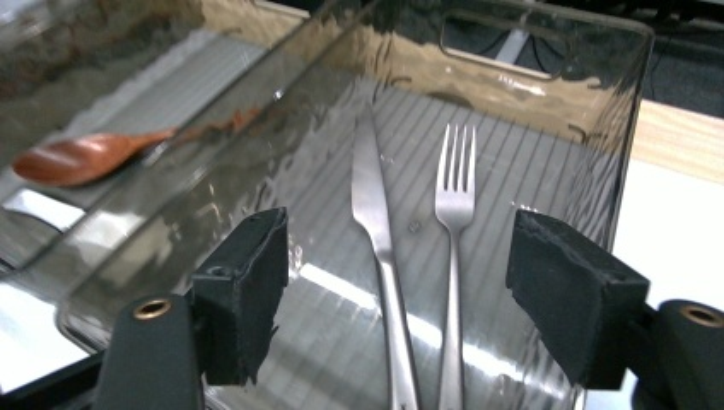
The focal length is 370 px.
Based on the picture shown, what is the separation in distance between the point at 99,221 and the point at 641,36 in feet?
0.92

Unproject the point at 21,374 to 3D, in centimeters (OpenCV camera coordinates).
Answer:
(-16.6, 8.3, 18.1)

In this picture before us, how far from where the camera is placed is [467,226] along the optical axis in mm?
216

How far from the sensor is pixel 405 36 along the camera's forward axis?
0.27 metres

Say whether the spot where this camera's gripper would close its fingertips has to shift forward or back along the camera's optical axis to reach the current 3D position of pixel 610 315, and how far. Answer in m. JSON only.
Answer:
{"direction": "back", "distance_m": 0.045}

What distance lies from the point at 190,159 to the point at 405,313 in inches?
5.06

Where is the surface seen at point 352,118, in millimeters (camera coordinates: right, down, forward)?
(-6, -60, 261)

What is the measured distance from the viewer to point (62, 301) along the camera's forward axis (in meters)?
0.12

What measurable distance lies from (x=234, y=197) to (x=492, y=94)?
0.19 m

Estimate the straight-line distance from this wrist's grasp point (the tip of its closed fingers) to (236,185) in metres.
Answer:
0.09

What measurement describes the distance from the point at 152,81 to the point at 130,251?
23.1 centimetres

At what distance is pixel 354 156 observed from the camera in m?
0.25

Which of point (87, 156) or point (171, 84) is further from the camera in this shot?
point (171, 84)

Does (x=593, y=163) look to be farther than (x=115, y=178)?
No

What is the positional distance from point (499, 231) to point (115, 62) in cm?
31.2

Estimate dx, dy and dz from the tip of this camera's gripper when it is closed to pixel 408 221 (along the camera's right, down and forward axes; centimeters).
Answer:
(1.9, 0.3, 10.7)

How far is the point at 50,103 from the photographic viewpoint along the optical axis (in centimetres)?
26.3

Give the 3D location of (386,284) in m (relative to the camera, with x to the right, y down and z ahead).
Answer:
(0.013, 0.042, 0.194)

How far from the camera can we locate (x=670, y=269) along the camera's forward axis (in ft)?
0.64

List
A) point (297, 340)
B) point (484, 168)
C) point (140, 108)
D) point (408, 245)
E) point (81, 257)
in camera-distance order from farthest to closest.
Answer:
point (140, 108), point (484, 168), point (408, 245), point (297, 340), point (81, 257)

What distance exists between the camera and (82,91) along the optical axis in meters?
0.28

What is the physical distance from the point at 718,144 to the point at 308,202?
0.28 meters

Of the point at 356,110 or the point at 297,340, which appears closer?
the point at 297,340

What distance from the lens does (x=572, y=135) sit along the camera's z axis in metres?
0.25

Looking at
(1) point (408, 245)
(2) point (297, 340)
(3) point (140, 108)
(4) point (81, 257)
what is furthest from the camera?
(3) point (140, 108)

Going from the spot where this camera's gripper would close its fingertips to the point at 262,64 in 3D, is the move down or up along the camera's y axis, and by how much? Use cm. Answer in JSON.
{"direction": "up", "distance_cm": 8.1}

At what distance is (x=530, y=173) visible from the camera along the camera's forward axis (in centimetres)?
23.6
